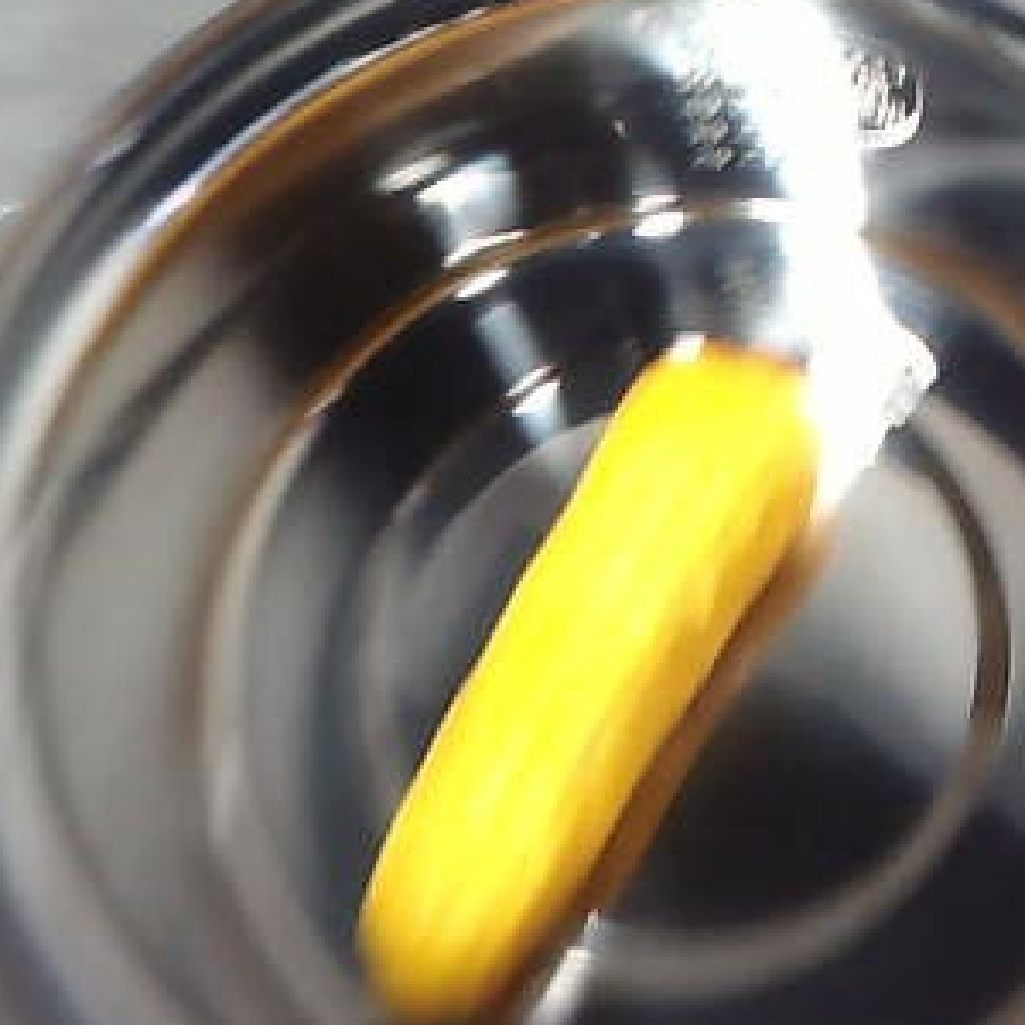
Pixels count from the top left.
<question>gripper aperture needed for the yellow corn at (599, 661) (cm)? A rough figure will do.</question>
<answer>3 centimeters</answer>
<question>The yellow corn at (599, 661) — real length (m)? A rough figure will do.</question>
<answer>0.13 meters</answer>
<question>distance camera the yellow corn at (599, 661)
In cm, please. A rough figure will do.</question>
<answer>26 centimeters</answer>
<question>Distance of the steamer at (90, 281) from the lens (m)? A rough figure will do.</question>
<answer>0.29 meters</answer>
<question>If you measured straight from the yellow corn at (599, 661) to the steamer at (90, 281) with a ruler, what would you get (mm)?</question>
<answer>120 millimeters</answer>
